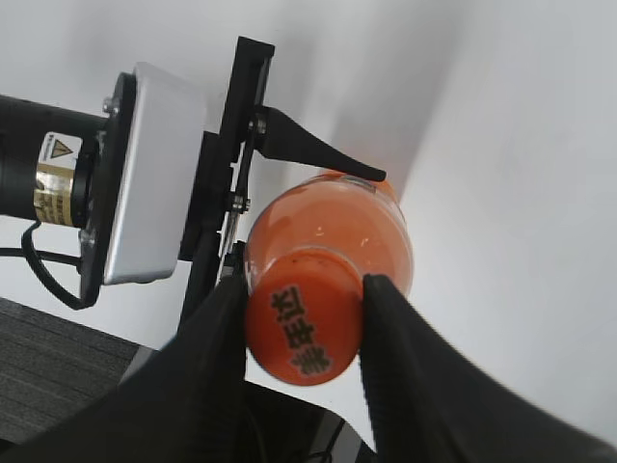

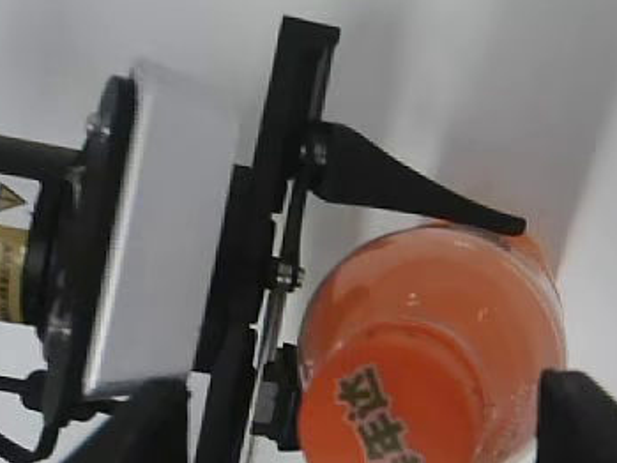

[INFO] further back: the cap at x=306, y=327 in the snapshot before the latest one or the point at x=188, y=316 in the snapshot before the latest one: The point at x=188, y=316 in the snapshot before the latest one.
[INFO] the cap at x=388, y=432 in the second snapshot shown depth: 13.9 cm.
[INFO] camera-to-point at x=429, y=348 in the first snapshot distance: 8.4 cm.
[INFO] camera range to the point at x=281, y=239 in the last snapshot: 27.9 cm.
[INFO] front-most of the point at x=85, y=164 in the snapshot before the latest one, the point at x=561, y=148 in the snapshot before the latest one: The point at x=85, y=164 in the snapshot before the latest one.
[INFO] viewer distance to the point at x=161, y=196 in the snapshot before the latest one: 16.1 cm.
